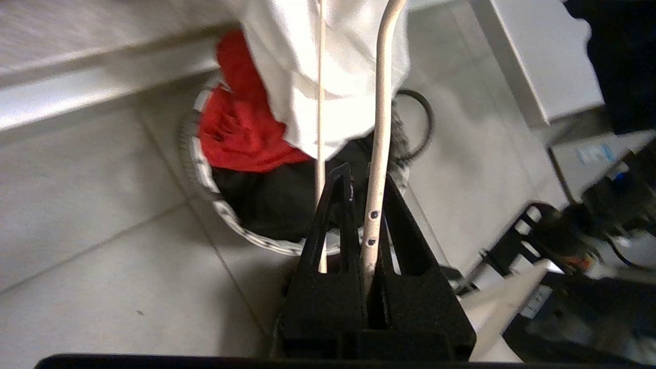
Query: What distance separates the surface at (188,187) from the camera (centimeters)?
Result: 74.8
Query: Looking at this photo, what's the depth of the surface at (61,265) (centimeters)?
Result: 62.6
Query: Is the surface at (559,196) at a shallower depth than the surface at (9,192)? Answer yes or no.
Result: No
Query: Which is farther out, the surface at (627,119) or the surface at (218,107)?
Result: surface at (627,119)
Query: In three-dimensional space, how far apart are the surface at (627,119) and the surface at (61,265) (centimeters)?
Result: 116.3
Query: If I'm looking through this camera, how far away is the surface at (563,285) (centimeters)?
Result: 29.1
